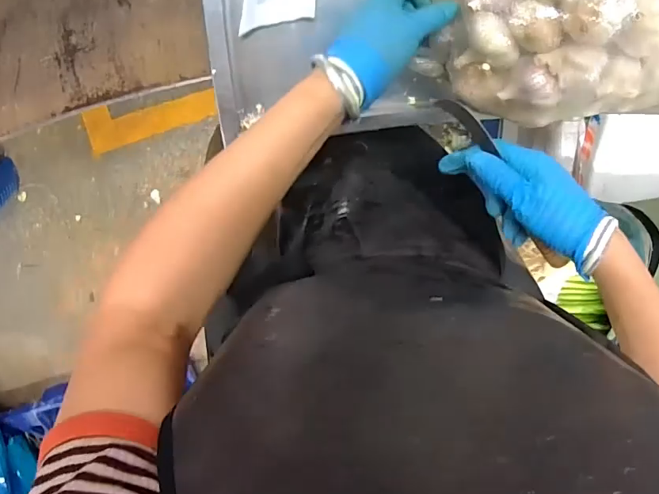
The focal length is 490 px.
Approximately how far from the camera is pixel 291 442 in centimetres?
18.3

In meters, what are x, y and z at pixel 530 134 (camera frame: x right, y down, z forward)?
(0.366, -0.218, 0.842)

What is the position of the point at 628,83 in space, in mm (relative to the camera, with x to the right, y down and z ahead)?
(242, -147, 339)

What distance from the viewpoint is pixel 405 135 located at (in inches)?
23.79

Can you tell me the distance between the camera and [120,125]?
1.219m

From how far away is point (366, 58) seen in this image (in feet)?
1.124

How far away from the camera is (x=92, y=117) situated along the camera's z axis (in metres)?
1.175

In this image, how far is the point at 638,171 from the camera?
77.4 centimetres

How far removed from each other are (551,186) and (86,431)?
13.87 inches

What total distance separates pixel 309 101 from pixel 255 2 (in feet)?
0.579

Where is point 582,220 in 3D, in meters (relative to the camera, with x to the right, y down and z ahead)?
(0.189, -0.023, 0.334)

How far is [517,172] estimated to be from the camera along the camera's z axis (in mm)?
366

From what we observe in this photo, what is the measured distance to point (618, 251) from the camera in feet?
1.036

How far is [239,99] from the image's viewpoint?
1.555 feet
